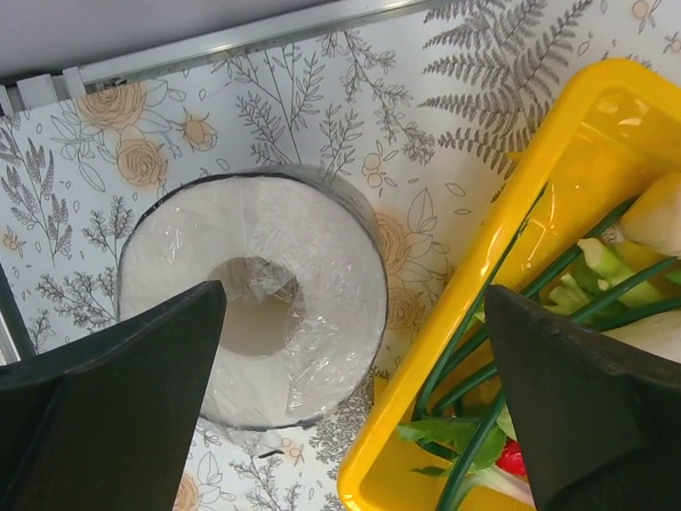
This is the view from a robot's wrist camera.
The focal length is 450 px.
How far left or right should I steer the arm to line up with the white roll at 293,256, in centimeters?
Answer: Left 2.1 cm.
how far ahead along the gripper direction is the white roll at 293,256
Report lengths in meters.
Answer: Roughly 0.014 m.
